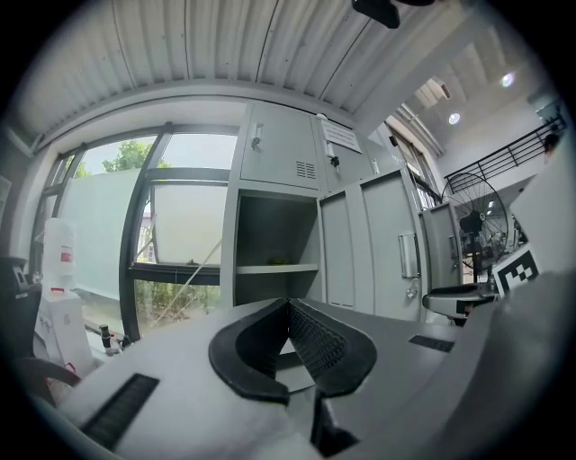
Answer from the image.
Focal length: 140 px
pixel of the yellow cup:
Not found
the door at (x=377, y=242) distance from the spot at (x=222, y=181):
121.6 cm
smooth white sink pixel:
Not in this picture
